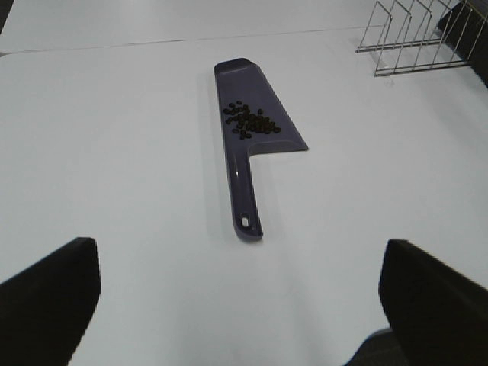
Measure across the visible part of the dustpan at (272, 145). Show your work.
Actual span ≈ 11.1 cm
Edge pixels: (224, 152), (304, 142)
Apparent span = √((304 − 224)² + (152 − 142)²) = 81 px
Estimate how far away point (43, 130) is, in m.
0.52
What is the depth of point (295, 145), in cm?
50.8
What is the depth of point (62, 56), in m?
0.64
